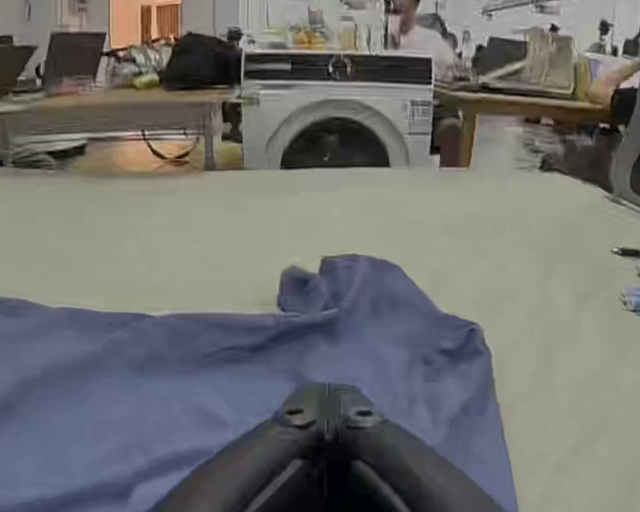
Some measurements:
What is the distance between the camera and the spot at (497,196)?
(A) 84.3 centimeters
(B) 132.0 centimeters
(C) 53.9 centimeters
A
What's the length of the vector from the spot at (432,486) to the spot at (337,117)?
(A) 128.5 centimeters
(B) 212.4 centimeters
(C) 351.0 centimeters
A
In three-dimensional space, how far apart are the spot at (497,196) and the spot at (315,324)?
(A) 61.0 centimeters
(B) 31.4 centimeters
A
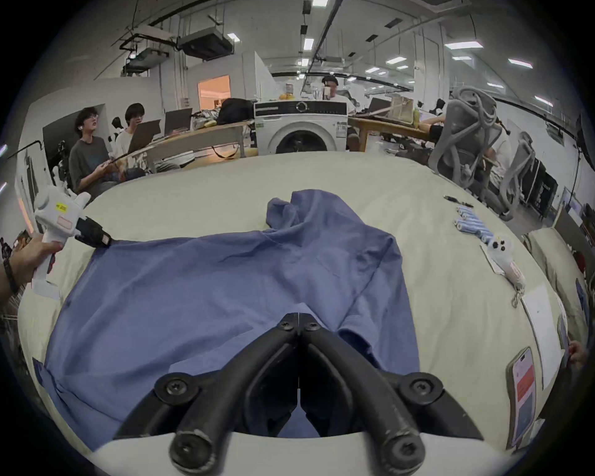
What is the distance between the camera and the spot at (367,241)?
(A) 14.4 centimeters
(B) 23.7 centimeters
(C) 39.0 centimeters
B
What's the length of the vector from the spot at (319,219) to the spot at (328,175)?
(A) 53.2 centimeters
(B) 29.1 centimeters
B
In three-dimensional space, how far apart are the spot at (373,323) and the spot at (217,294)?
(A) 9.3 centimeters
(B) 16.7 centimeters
B
